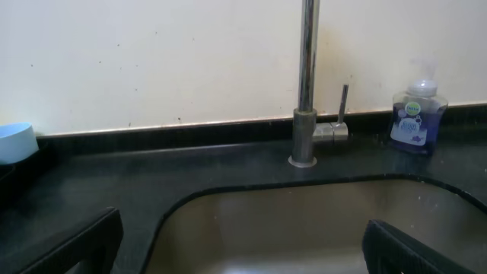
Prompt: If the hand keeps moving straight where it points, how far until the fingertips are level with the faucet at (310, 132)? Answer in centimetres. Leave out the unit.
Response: 30.2

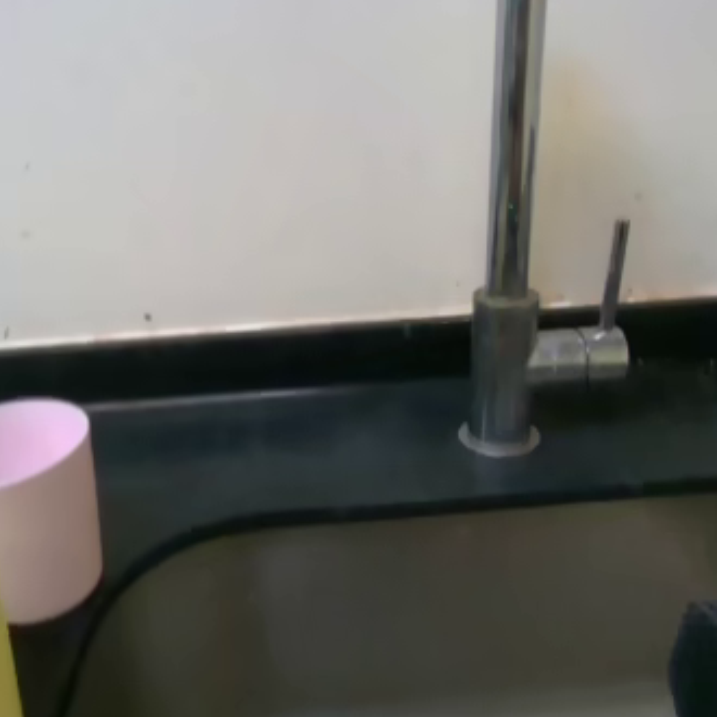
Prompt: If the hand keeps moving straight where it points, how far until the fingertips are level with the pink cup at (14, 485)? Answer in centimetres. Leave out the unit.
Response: 15.9

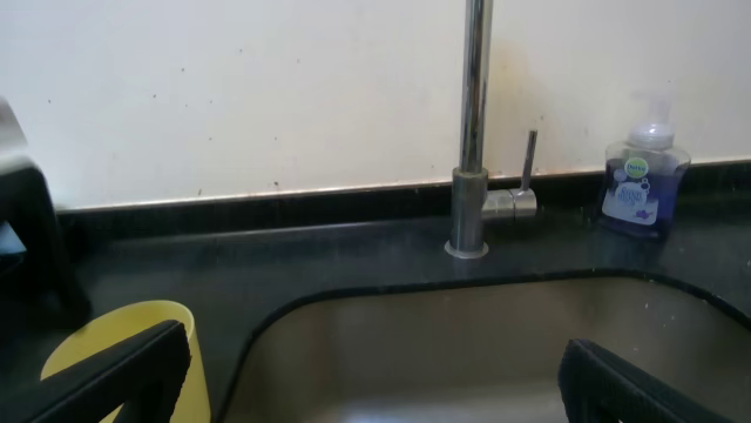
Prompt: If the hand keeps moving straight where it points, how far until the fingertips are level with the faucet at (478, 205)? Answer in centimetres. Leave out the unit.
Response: 30.2

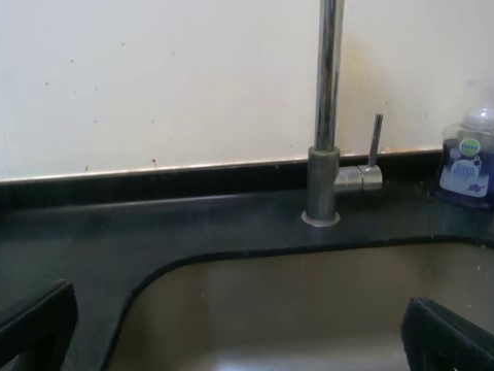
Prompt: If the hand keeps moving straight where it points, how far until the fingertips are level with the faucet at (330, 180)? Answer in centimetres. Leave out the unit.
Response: 30.2

